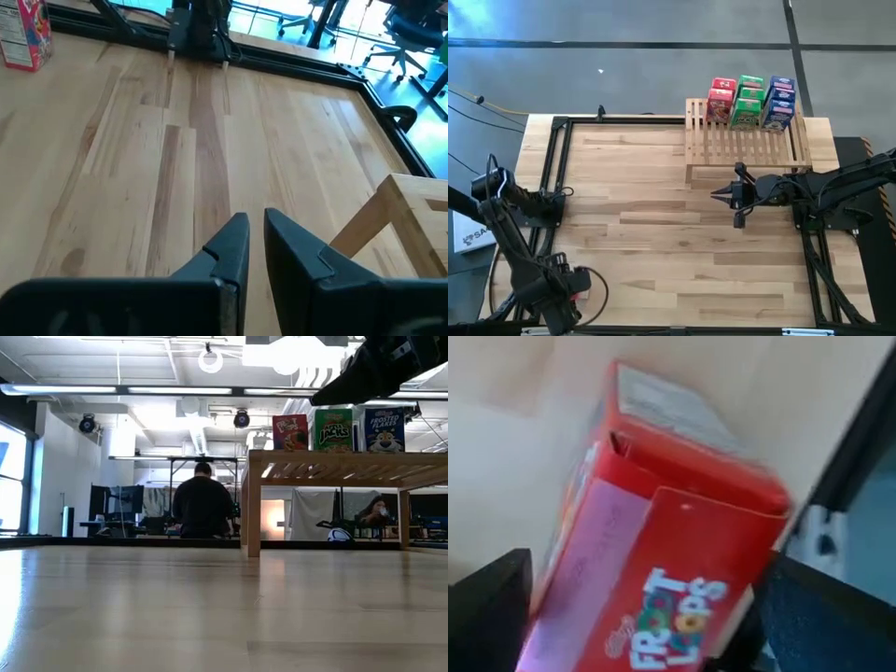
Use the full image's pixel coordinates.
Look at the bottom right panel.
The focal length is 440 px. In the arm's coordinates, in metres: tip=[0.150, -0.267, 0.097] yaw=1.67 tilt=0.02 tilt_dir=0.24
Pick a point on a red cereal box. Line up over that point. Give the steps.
Red cereal box: at (680, 566)
Spot straight below the gripper: (649, 570)
Error right in the picture ≈ 0.006 m
Error up in the picture ≈ 0.008 m
Picture right, in the arm's axes = (cos(yaw), sin(yaw)) = (cos(1.67), sin(1.67)) = (-0.099, 0.995)
Picture up, in the arm's axes = (-sin(yaw), cos(yaw)) = (-0.995, -0.099)
Move = error right * picture right + error up * picture up = 0.006 * (-0.099, 0.995) + 0.008 * (-0.995, -0.099) = (-0.009, 0.005) m
New position = tip + move = (0.150, -0.267) + (-0.009, 0.005) = (0.141, -0.262) m
Distance to move = sqrt((-0.009)^2 + 0.005^2) = 0.010 m
Lined up before the move (within 0.02 m)? 0.010 < 0.02, so yes
